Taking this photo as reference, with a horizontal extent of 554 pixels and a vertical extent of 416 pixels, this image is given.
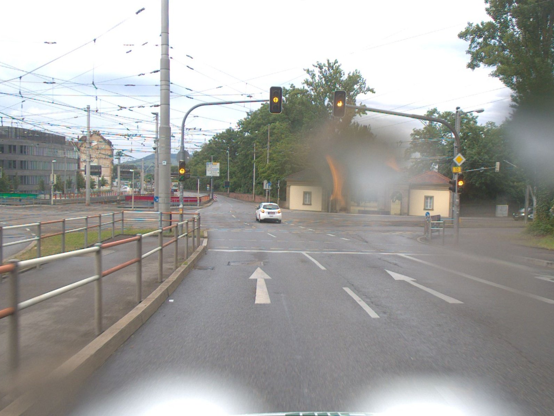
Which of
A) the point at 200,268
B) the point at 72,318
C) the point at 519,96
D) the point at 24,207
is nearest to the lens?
the point at 72,318

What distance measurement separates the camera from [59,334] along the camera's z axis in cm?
650

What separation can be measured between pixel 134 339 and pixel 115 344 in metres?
0.82

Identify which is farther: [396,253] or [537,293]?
[396,253]

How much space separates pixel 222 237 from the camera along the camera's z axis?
26.6 m

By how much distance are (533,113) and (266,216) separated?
66.9 ft

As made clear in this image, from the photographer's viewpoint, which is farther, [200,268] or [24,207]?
[24,207]

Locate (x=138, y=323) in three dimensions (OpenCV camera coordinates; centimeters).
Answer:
(-173, 138, 711)

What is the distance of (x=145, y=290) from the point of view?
32.3 ft

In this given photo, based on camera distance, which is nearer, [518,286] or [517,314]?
[517,314]

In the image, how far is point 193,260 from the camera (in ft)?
47.7

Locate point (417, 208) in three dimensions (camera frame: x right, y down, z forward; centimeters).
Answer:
(1821, 9, 7203)

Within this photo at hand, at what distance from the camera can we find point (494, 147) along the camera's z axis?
70.6 m

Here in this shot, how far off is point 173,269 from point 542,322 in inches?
310

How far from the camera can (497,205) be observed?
7601cm

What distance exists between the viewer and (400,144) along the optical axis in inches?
2014

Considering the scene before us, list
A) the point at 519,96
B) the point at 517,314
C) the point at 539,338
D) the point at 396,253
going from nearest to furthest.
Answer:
the point at 539,338, the point at 517,314, the point at 396,253, the point at 519,96

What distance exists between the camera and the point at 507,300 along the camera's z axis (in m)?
9.84

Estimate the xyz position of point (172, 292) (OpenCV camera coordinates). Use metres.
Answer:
(-1.80, 1.39, 9.78)

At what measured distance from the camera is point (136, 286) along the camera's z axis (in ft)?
33.7

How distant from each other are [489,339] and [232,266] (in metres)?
8.65

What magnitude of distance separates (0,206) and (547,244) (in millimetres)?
59881

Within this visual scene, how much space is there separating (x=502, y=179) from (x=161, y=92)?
56266mm
